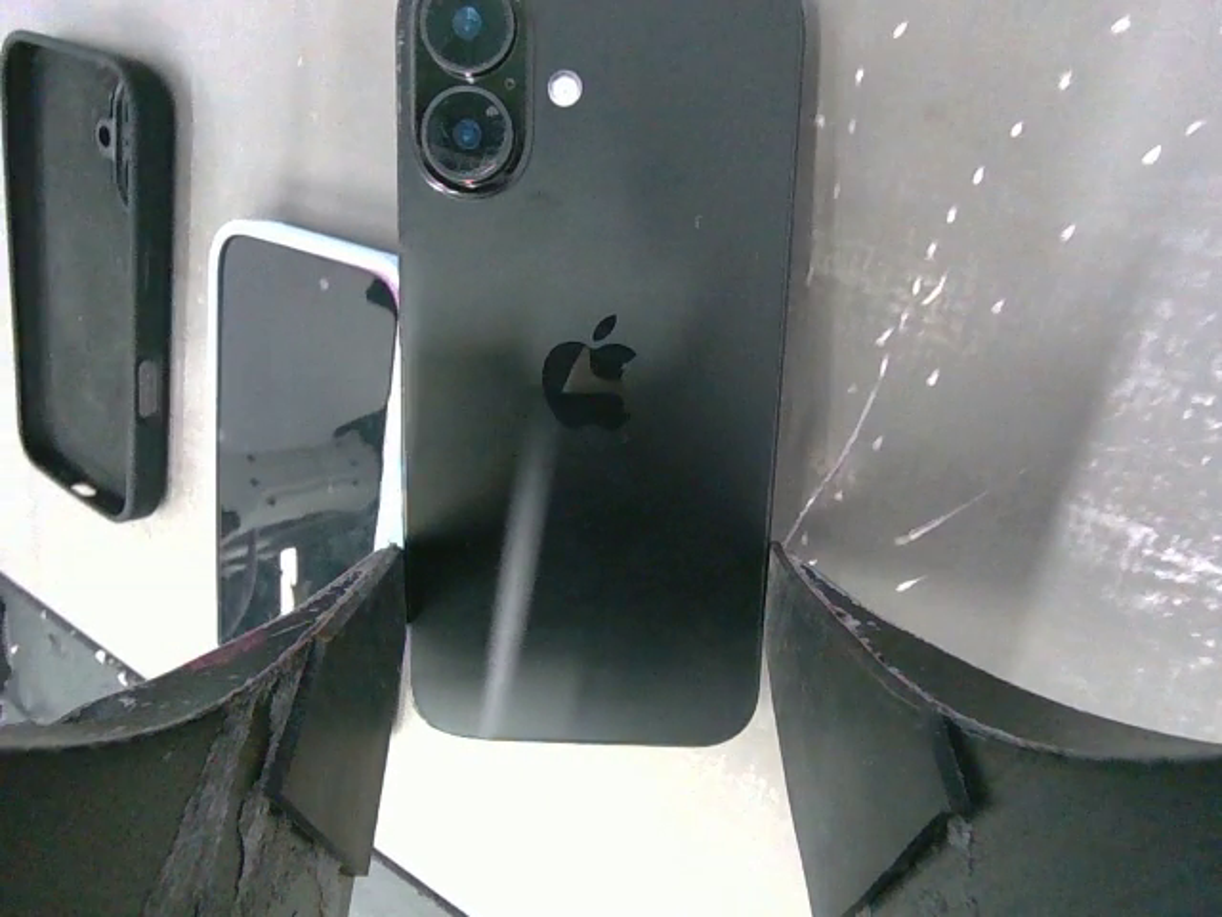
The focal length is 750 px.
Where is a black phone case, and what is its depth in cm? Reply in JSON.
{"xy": [86, 113], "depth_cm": 24.0}
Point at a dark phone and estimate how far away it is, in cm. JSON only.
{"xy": [596, 243], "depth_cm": 13.2}
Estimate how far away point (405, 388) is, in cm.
14.0
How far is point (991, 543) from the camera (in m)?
0.135
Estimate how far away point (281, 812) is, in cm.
8.5
